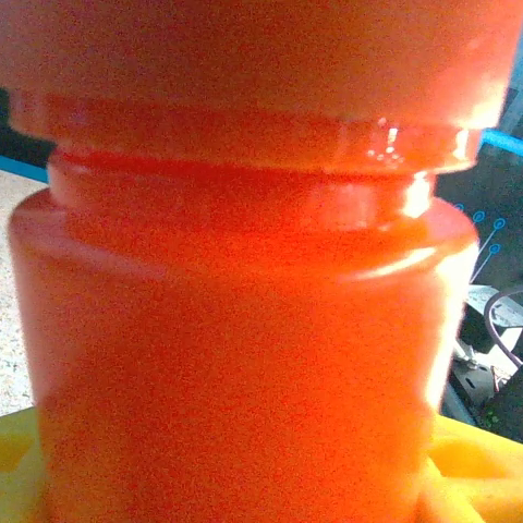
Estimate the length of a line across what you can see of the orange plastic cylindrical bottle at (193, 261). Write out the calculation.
Actual size ≈ 5.8 cm
Edges: (13, 261), (473, 261)
Apparent size = 473 − 13 = 460 px
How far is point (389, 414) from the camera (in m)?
0.051
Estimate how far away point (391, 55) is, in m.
0.041
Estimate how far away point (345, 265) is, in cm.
4.7
